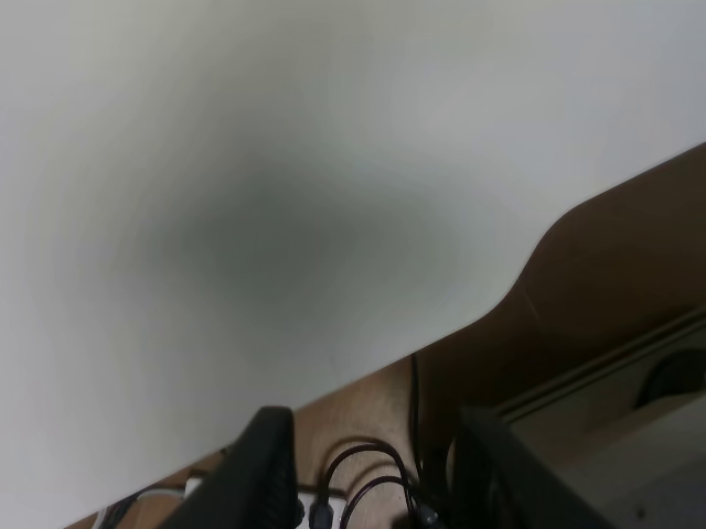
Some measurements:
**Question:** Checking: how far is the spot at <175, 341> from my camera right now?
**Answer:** 11.1 inches

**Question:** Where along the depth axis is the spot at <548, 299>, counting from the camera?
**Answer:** 40.5 inches

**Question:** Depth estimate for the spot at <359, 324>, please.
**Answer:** 11.1 inches

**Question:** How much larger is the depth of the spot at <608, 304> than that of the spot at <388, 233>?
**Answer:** 29.0 inches

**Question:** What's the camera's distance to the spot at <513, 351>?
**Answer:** 40.4 inches

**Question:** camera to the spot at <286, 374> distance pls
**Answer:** 11.0 inches

